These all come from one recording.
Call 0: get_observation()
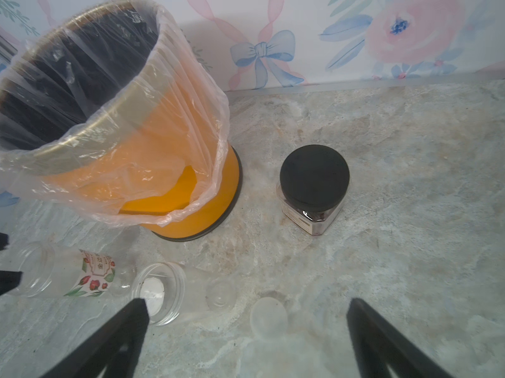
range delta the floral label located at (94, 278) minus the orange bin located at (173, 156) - 9.0 cm.
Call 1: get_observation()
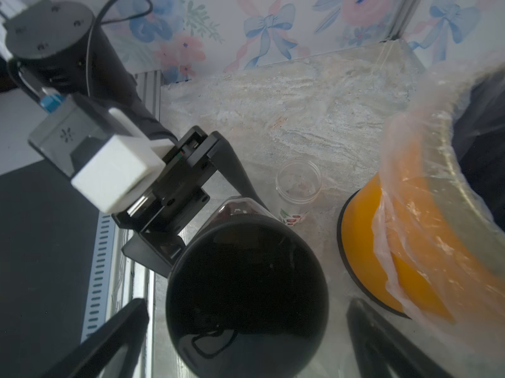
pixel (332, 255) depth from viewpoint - 40.0 cm.
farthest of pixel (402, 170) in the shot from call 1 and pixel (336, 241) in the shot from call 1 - Pixel (336, 241) in the shot from call 1.
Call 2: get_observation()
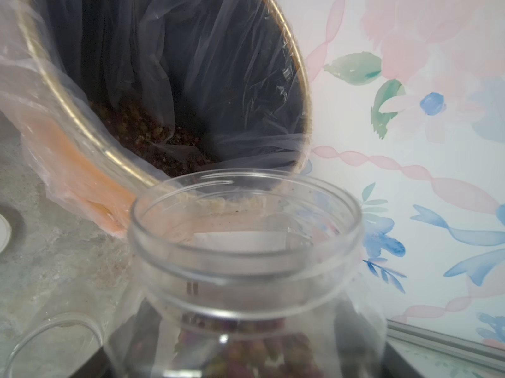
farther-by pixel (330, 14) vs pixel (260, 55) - 8.6 cm.
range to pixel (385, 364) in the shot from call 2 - 6.1 cm.
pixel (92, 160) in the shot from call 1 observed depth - 9.5 cm.
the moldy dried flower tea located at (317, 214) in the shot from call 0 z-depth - 27.4 cm.
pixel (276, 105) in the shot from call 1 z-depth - 54.9 cm.
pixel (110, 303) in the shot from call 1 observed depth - 38.4 cm.
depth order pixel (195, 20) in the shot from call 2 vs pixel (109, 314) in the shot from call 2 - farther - Pixel (109, 314) in the shot from call 2.
